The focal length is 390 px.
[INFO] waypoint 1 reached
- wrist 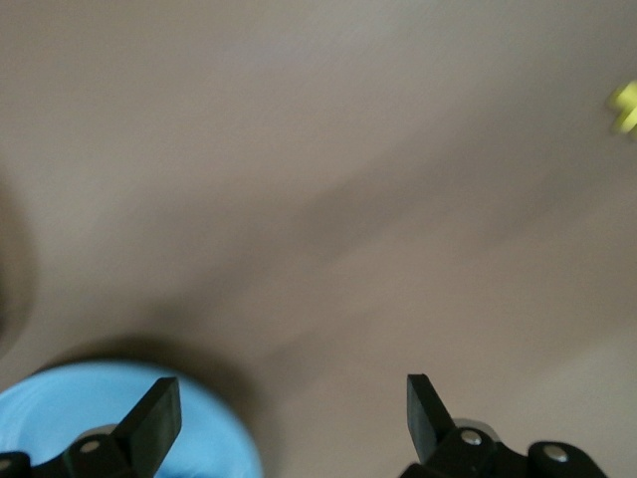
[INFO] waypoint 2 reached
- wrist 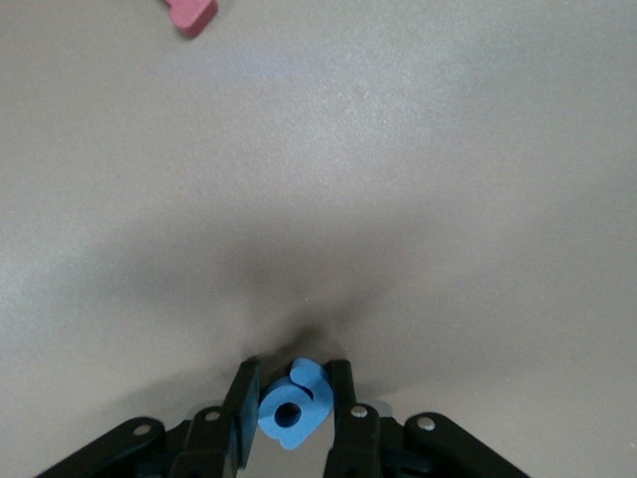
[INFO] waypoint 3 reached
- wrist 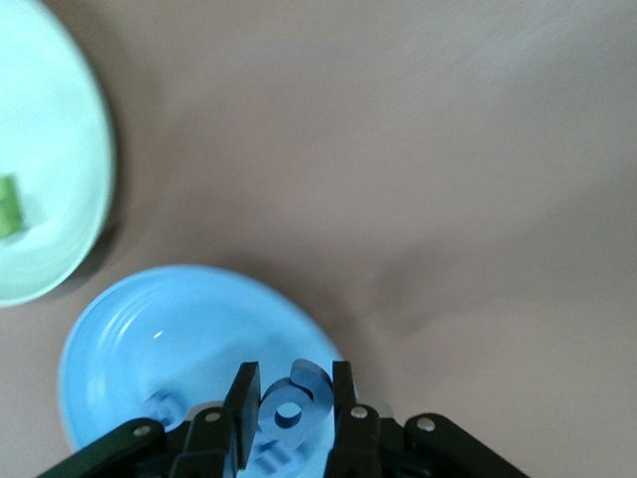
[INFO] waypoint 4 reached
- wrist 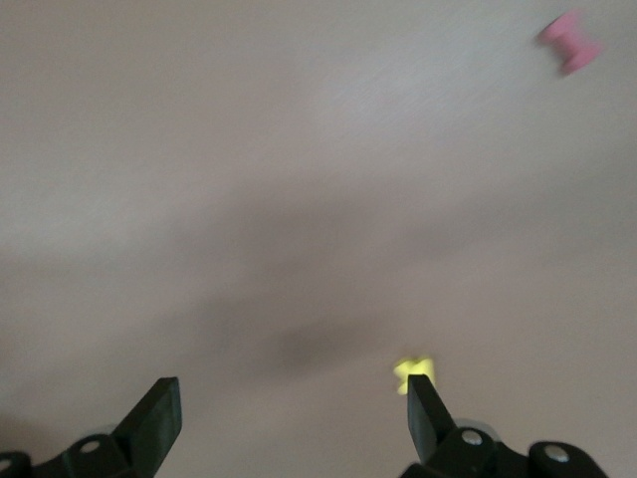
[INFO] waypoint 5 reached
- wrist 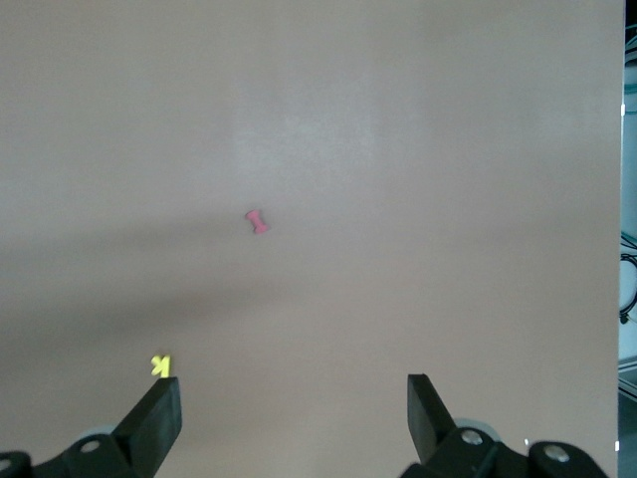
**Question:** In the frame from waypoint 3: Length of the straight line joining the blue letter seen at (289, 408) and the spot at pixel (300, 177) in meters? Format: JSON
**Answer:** {"estimate_m": 0.125}

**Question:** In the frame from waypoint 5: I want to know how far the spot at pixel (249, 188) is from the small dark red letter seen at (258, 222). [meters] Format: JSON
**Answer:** {"estimate_m": 0.047}

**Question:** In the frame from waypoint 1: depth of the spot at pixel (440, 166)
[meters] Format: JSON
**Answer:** {"estimate_m": 0.237}

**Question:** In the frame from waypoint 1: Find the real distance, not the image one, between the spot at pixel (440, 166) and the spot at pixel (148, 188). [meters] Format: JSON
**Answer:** {"estimate_m": 0.177}

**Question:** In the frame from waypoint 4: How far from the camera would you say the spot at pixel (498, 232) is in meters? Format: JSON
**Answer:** {"estimate_m": 0.265}

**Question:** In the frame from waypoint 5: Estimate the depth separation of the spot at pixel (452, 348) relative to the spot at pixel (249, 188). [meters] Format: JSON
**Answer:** {"estimate_m": 0.091}

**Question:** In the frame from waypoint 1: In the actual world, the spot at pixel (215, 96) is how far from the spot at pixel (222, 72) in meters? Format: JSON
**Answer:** {"estimate_m": 0.013}

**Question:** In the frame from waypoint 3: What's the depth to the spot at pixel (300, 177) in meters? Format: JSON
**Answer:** {"estimate_m": 0.224}

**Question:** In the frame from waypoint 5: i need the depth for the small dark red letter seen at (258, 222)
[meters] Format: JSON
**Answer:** {"estimate_m": 0.520}

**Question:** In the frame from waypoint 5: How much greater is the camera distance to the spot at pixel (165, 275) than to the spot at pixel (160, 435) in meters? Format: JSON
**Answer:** {"estimate_m": 0.380}

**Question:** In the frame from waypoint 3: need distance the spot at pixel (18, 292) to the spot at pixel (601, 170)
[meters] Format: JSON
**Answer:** {"estimate_m": 0.371}

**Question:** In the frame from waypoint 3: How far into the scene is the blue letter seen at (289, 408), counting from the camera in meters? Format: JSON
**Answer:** {"estimate_m": 0.156}

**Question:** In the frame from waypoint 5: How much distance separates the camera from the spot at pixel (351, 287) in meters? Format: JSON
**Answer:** {"estimate_m": 0.562}

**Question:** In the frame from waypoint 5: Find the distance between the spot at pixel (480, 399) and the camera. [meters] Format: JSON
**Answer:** {"estimate_m": 0.628}

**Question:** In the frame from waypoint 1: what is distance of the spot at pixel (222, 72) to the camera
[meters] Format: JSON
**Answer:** {"estimate_m": 0.213}

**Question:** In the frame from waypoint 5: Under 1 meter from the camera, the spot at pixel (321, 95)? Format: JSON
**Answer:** {"estimate": true}

